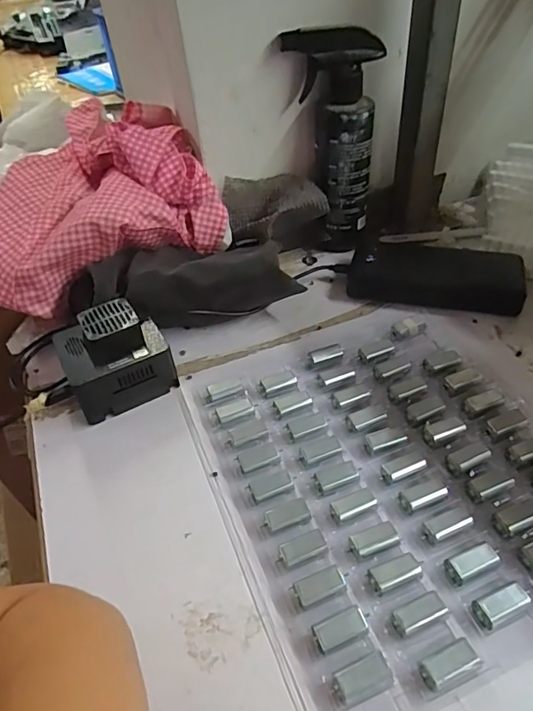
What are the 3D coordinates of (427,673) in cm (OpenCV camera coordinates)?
(8.0, 15.8, 24.7)

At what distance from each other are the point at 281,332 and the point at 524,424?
0.684 ft

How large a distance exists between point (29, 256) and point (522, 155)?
0.548 m

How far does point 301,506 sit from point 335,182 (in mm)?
323

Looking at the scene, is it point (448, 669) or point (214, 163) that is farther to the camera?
point (214, 163)

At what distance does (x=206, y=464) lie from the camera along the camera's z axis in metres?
0.354

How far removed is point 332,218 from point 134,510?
347mm

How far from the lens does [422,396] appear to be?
0.375 meters

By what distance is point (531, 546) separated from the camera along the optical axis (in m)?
0.287

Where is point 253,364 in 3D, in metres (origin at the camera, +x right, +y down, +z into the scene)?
(-0.011, 0.007, 0.421)

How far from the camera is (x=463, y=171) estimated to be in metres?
0.617

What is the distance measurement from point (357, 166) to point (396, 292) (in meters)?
0.129

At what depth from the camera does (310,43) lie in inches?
16.86

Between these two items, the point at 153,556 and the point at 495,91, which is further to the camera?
the point at 495,91

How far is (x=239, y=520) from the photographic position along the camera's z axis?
0.320 metres

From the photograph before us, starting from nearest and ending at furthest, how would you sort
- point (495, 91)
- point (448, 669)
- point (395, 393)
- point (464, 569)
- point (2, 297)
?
point (448, 669) → point (464, 569) → point (395, 393) → point (2, 297) → point (495, 91)

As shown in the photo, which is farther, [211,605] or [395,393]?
[395,393]

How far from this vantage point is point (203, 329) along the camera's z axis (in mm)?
465

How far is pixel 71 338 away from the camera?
15.69 inches

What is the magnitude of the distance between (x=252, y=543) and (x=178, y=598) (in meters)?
0.053

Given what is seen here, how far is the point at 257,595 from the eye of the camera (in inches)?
11.39

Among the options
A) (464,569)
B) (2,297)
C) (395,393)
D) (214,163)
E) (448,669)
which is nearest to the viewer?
(448,669)

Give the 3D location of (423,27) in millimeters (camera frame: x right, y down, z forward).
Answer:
(137, -287, 435)
